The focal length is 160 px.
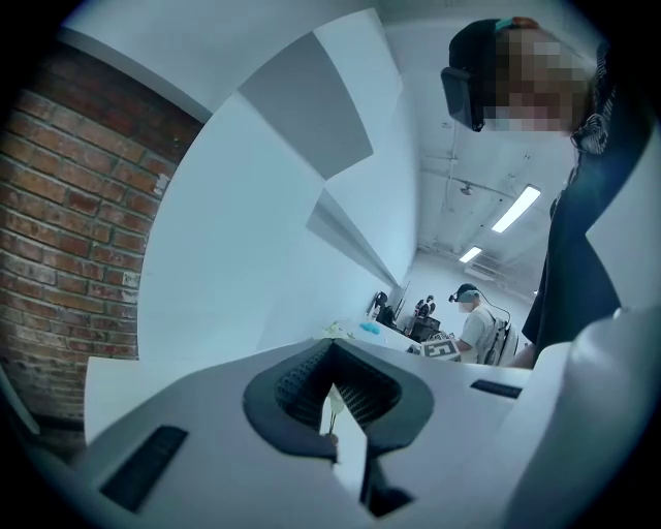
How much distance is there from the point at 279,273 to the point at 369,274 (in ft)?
5.256

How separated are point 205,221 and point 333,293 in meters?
1.186

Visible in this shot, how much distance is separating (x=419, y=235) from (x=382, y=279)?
2265mm

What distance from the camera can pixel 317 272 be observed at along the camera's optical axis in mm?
1081

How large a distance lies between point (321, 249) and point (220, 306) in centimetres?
71.5

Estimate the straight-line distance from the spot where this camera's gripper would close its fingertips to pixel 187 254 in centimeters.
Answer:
39.3

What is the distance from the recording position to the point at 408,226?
7.741 feet

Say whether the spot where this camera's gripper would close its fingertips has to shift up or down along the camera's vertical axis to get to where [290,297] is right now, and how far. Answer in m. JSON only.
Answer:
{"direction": "down", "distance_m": 0.154}

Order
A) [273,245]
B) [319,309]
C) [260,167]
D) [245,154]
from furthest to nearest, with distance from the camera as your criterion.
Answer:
[319,309]
[273,245]
[260,167]
[245,154]

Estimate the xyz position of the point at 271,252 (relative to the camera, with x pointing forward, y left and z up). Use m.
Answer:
(0.484, 0.192, 0.035)

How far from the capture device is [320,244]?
39.11 inches

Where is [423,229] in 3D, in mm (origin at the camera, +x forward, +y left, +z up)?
(3630, -2398, 868)

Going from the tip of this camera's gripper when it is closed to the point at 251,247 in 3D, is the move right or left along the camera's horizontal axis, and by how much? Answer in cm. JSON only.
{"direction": "left", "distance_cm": 23.8}

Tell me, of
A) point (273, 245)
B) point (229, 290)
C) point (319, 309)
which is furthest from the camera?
point (319, 309)

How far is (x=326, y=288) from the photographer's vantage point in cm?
126.4

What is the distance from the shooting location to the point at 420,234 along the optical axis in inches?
154.98

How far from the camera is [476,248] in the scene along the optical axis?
105.75 inches

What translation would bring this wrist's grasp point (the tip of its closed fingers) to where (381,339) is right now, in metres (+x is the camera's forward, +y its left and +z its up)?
(1.304, -0.494, -0.697)

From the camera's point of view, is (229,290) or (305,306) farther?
(305,306)

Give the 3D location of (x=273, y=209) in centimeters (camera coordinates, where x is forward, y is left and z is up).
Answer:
(43.5, 17.1, 16.2)

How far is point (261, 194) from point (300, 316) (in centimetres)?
90.7

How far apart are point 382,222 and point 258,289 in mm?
1158

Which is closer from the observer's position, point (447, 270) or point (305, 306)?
point (305, 306)

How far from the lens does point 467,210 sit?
2.370 meters

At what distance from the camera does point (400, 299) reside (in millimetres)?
4285

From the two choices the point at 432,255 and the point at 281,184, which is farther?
the point at 432,255

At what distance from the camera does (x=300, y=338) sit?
1195mm
